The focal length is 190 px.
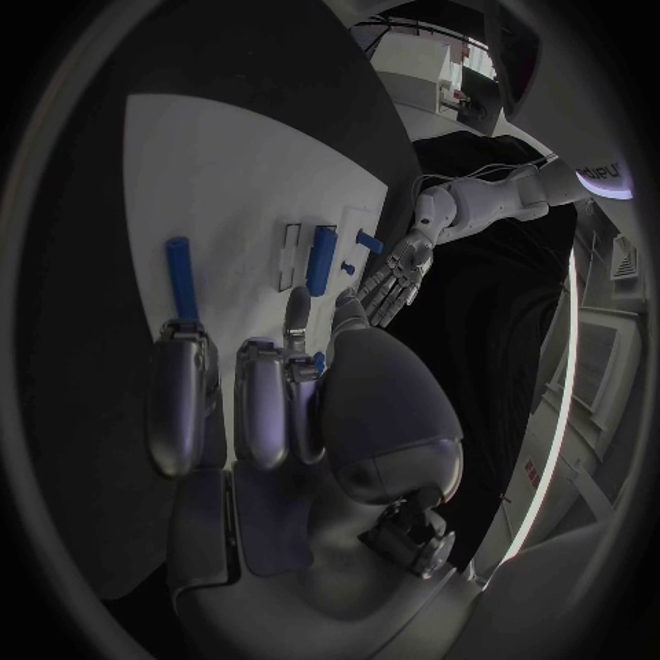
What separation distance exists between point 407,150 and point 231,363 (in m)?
0.49

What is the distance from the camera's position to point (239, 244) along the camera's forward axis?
4.96 inches

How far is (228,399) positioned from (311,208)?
18.7 cm

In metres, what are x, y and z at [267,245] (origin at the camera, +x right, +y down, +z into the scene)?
(-0.050, -0.057, 0.149)

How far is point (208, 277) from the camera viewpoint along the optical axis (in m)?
0.11

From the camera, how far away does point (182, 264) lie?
87 mm

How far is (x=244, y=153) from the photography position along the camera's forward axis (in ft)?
0.31

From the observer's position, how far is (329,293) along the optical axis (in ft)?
0.99

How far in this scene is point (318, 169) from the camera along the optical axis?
0.521ft

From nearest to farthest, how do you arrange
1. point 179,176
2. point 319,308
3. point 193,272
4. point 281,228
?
point 179,176 < point 193,272 < point 281,228 < point 319,308

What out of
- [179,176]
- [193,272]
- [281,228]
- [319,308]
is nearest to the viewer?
[179,176]

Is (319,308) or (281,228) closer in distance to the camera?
(281,228)

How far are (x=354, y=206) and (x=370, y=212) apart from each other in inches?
2.94

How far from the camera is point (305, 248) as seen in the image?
7.72 inches

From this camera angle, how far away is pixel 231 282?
0.440 ft

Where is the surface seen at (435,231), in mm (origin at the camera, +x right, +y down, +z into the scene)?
(223, -159, 322)

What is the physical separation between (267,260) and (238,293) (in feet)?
0.11

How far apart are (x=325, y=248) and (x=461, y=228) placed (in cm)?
35.8

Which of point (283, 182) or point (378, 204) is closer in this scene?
point (283, 182)

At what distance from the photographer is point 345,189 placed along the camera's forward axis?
213 millimetres

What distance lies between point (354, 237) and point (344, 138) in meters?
0.14

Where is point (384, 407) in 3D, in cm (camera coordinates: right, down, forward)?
(1.9, 2.1, 5.7)

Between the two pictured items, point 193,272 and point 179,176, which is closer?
point 179,176
